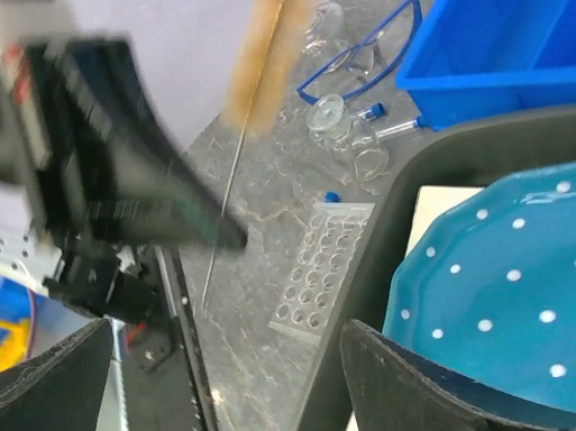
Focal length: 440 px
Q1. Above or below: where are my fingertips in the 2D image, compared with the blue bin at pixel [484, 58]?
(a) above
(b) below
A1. b

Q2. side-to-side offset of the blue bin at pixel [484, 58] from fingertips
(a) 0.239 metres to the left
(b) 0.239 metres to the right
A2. b

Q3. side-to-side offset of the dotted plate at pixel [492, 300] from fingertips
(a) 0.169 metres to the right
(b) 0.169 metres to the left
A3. a

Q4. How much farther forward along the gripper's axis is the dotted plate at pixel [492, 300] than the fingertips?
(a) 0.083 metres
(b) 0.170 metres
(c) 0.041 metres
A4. a

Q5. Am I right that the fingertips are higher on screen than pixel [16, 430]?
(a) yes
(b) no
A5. a

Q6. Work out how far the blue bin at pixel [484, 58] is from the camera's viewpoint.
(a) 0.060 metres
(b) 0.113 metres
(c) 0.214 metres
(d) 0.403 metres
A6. d

